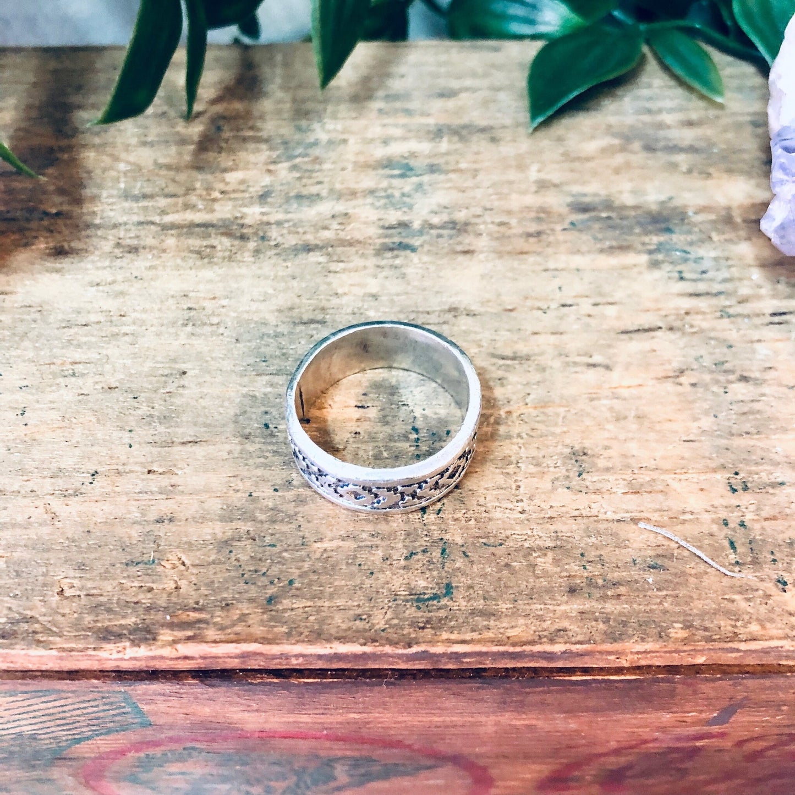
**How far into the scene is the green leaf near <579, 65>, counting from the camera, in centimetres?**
13.9 centimetres

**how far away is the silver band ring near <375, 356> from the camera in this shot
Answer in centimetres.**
12.1 centimetres

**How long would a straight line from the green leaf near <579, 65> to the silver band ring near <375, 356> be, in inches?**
2.0 inches

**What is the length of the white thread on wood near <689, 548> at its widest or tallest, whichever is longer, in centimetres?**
1.2 centimetres

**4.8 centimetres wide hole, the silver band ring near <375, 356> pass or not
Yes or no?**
yes

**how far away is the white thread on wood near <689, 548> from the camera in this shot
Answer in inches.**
4.2 inches

